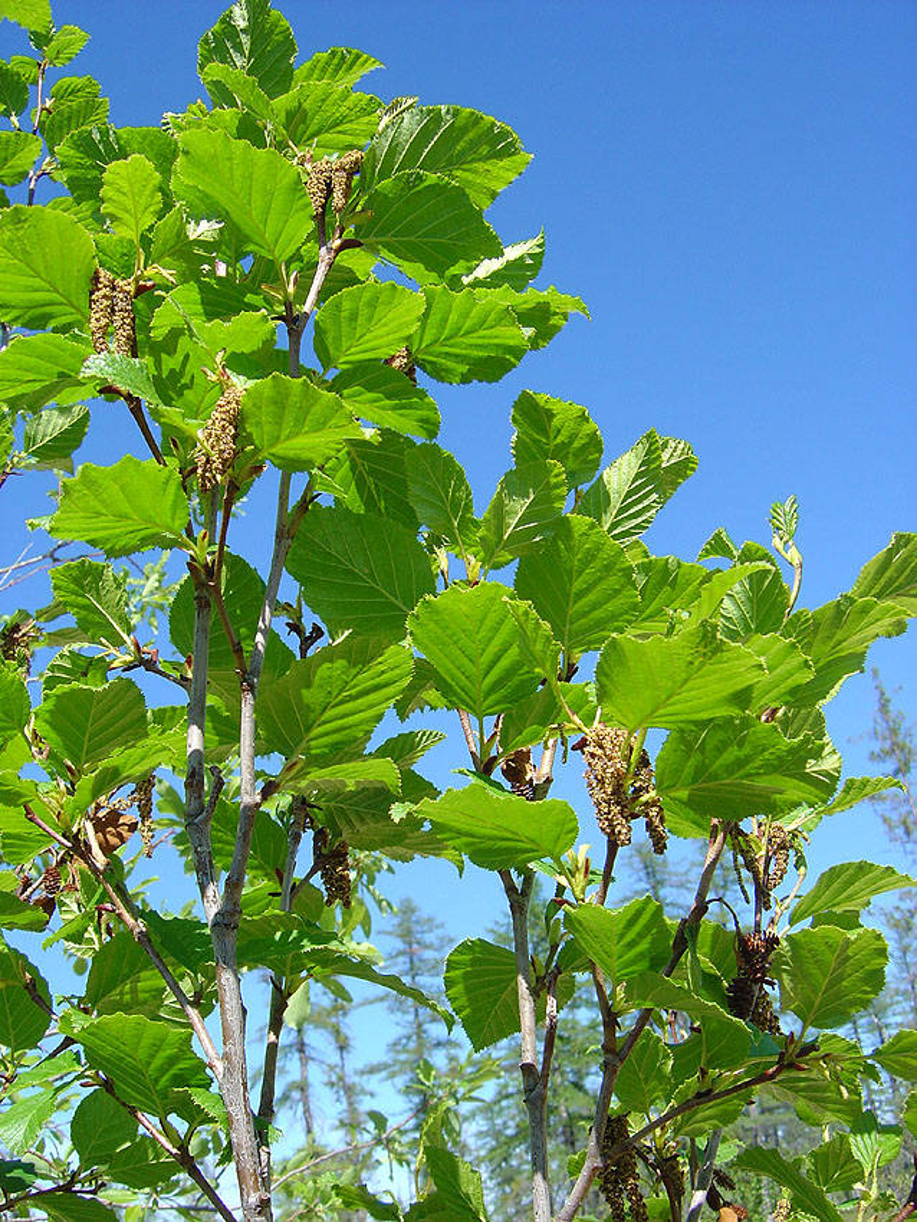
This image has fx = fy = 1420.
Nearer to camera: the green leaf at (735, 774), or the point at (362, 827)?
the green leaf at (735, 774)
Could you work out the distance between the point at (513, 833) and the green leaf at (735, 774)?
0.088 metres
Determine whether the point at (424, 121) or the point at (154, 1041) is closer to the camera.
the point at (154, 1041)
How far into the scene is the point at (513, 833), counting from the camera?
0.543 metres
